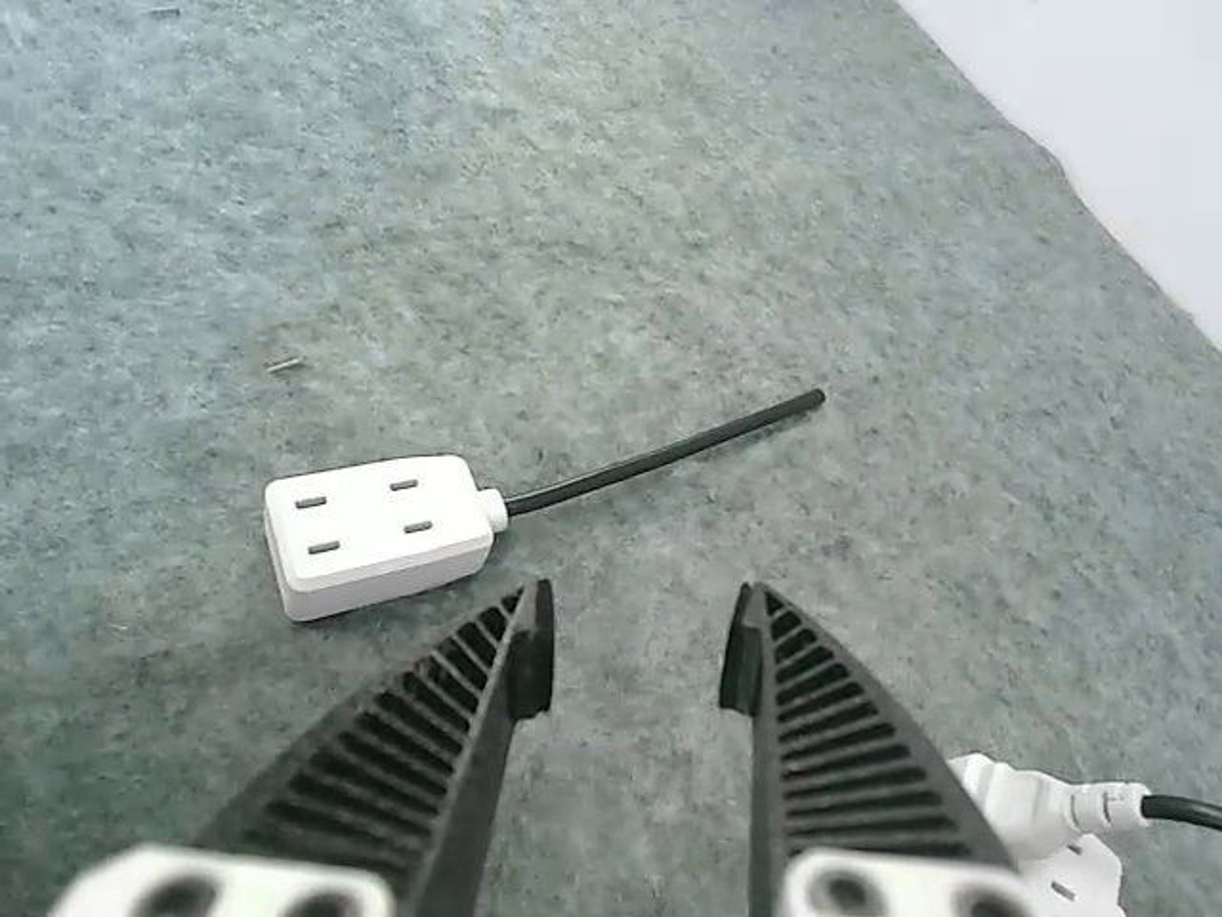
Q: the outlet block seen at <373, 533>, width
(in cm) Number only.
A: 3.3
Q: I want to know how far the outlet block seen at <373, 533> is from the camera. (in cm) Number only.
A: 20.3
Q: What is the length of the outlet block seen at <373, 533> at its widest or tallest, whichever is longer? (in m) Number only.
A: 0.058
